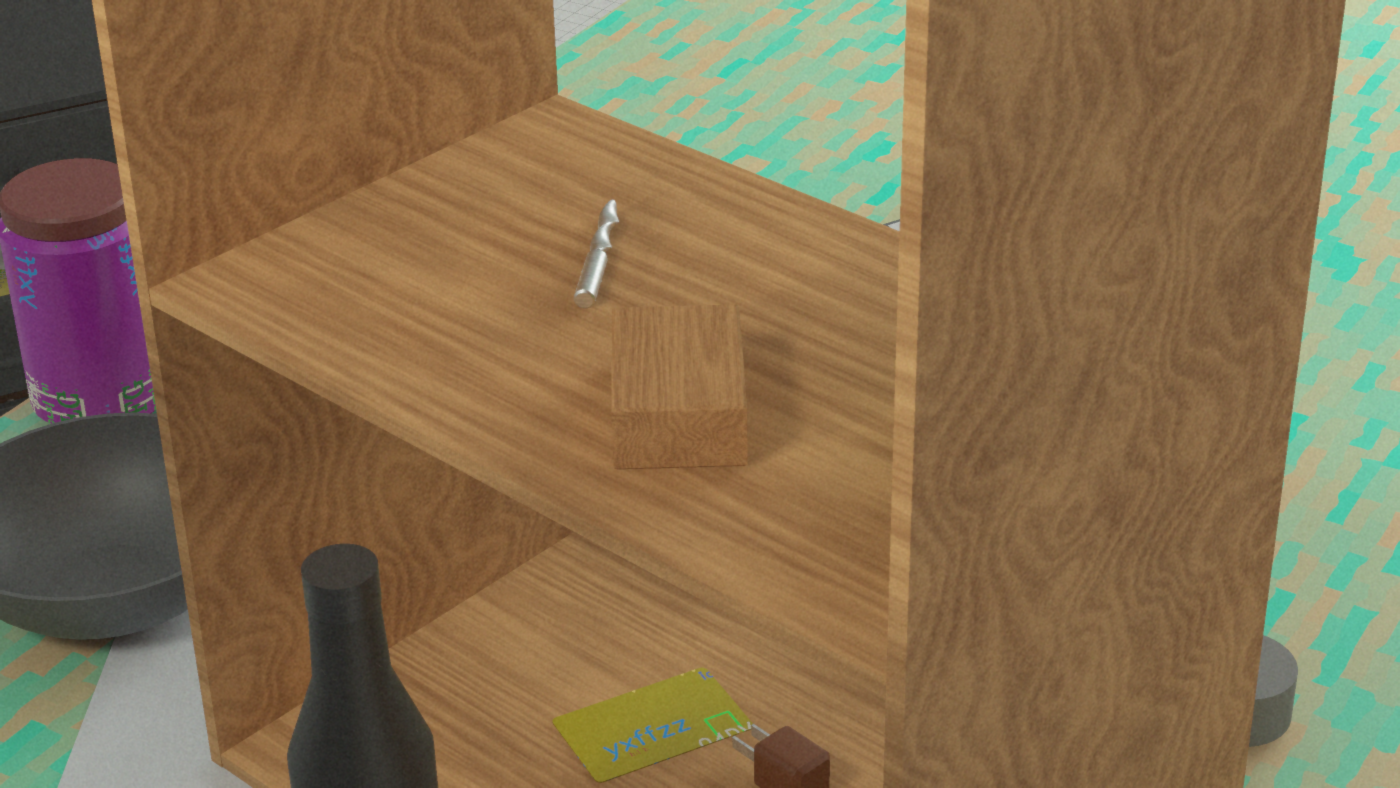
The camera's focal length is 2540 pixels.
> What distance is there between the jar at (75, 291) and the bowl at (88, 529)? Answer in a sentence.
Between the jar at (75, 291) and the bowl at (88, 529), the distance is 0.14 m.
> I'd like the distance from the camera to the jar at (75, 291). Answer in a sentence.
The jar at (75, 291) appears at a camera distance of 1.44 m.
> depth of the plug at (786, 759)
Answer in a sentence.
From the lens, the plug at (786, 759) is about 1.19 m away.
